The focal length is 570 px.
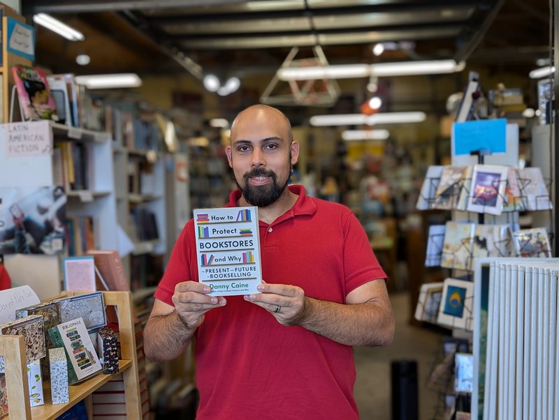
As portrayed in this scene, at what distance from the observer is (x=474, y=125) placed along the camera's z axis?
3.17 metres

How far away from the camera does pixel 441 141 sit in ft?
39.5

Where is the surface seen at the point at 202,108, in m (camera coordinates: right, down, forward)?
(-1.70, -2.24, 12.65)

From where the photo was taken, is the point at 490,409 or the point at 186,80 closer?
the point at 490,409

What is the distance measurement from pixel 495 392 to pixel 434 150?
1231cm

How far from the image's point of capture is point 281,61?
962 cm

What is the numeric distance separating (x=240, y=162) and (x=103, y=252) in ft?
3.27

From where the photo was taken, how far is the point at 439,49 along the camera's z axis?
1064 centimetres

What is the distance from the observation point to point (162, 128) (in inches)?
219

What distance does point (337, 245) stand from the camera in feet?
6.68

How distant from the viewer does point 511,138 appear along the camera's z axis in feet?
10.4

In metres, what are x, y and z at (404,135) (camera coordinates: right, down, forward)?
(3.47, -2.08, 15.85)

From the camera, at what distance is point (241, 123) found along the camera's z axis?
203cm

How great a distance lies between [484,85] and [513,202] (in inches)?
377

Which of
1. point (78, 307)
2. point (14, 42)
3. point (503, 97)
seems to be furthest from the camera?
point (503, 97)

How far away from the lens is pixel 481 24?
489 centimetres

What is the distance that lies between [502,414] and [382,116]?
34.3 ft

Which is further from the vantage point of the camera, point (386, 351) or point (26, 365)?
point (386, 351)

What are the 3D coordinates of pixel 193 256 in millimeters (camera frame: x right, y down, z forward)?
(-306, 166, 2051)

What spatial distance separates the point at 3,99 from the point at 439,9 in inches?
128

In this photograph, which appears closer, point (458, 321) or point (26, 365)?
point (26, 365)

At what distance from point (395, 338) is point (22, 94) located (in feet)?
17.9

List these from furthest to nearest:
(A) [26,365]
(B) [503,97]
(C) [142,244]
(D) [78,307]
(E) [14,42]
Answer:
1. (C) [142,244]
2. (B) [503,97]
3. (E) [14,42]
4. (D) [78,307]
5. (A) [26,365]
